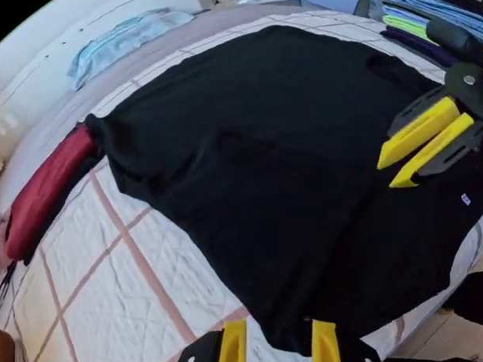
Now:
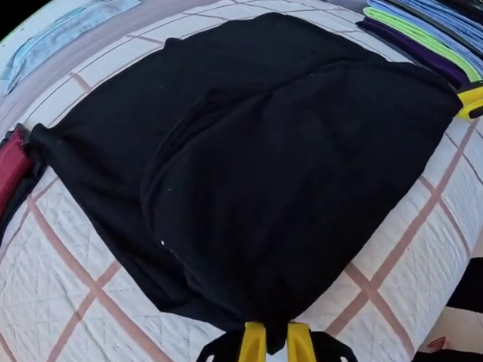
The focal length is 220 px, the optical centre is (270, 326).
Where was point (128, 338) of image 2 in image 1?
[136, 275]
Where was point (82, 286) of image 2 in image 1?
[115, 238]
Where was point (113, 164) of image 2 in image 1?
[151, 156]
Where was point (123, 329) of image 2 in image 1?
[135, 268]
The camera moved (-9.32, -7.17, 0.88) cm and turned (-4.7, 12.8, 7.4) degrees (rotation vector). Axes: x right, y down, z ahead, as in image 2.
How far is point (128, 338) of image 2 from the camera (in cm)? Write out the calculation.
Same point in image 1: (136, 275)
Lens distortion: too large to triangulate
Depth ~ 19.5 cm
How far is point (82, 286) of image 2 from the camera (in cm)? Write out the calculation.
Same point in image 1: (115, 238)
Lens distortion: too large to triangulate
Depth ~ 18.8 cm
